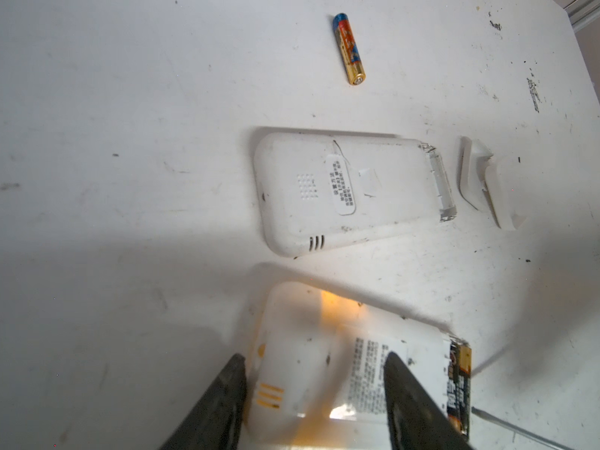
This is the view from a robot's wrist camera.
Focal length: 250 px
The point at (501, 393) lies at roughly 164 mm from the camera.
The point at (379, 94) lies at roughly 170 mm from the camera.
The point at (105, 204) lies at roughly 95 mm from the camera.
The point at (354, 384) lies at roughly 103 mm from the camera.
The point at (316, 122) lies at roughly 142 mm from the camera.
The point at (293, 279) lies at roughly 120 mm from the camera.
